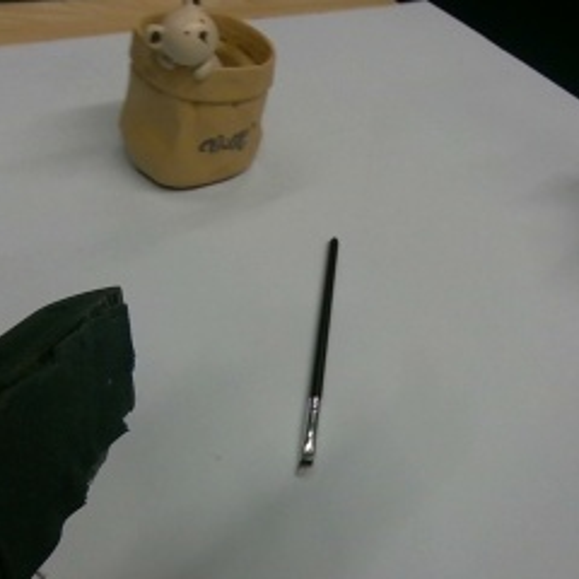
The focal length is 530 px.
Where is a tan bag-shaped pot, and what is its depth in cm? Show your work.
Position in the image: (196, 107)
Endpoints: (129, 86), (263, 106)
Apparent size = √((263 - 129)² + (106 - 86)²) = 135 px
Real size ≈ 7.3 cm
Distance from the camera = focal length · real size / apparent size = 530 · 7.3 / 135 = 28.7 cm
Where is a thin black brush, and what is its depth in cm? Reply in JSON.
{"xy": [322, 348], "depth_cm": 26.6}
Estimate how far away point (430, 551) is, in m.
0.218
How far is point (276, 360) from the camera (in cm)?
25.6
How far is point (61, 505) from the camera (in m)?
0.068
